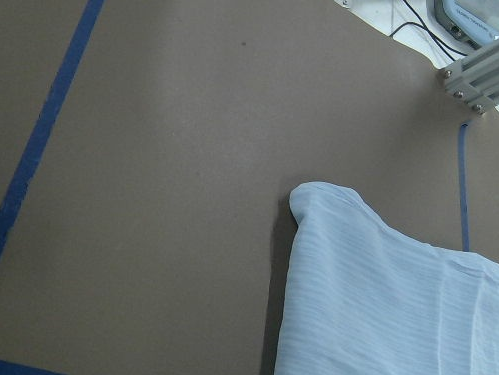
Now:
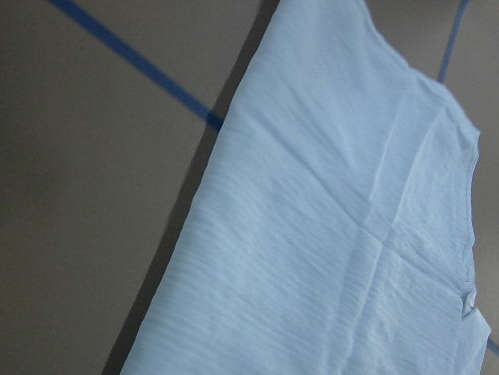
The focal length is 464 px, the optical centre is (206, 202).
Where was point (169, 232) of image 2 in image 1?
out of view
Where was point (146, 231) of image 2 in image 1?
out of view
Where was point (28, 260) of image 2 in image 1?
out of view
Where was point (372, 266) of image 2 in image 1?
out of view
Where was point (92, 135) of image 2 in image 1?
out of view
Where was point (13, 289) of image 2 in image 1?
out of view
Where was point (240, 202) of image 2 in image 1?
out of view
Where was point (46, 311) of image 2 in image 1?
out of view
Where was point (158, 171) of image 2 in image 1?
out of view
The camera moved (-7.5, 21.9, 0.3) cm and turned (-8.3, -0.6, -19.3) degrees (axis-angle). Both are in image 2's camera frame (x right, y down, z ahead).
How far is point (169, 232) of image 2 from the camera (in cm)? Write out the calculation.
Same point in image 1: out of view, so can't triangulate
Estimated depth ≈ 25.4 cm
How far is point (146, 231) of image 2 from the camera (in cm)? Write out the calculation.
Same point in image 1: out of view, so can't triangulate
Estimated depth ≈ 24.6 cm
